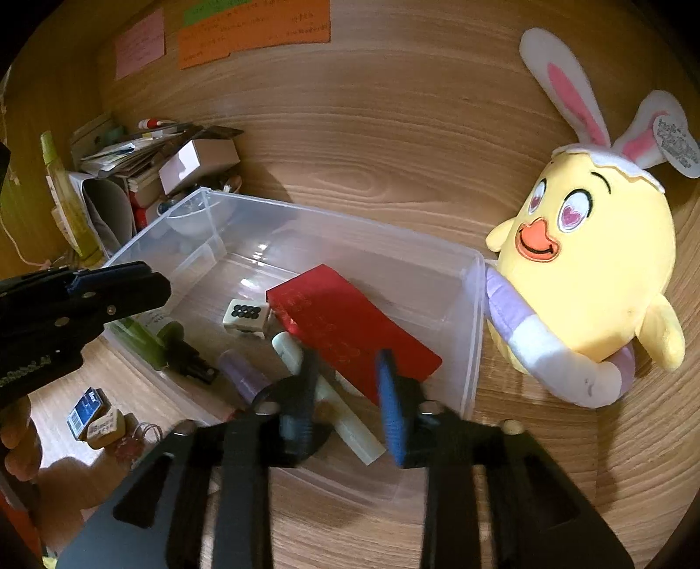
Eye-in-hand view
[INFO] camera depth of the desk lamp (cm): Desk lamp not visible.
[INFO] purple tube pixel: <245, 376>
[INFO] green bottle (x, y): <145, 337>
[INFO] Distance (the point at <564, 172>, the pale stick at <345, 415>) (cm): 20.6
